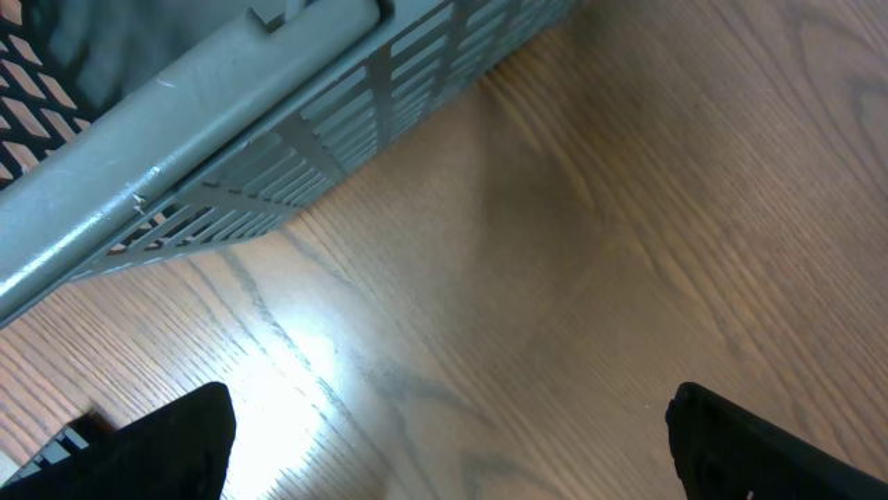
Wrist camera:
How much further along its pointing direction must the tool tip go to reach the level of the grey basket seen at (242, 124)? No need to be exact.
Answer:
Around 4 cm to go.
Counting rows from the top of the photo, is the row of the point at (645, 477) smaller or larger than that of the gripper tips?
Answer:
The row number is larger for the point at (645, 477).
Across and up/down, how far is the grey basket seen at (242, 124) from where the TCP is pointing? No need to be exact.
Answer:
The move is 5 cm to the left and 5 cm up.
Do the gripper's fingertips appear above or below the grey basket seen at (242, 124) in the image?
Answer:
In the image, the gripper's fingertips are below the grey basket seen at (242, 124).
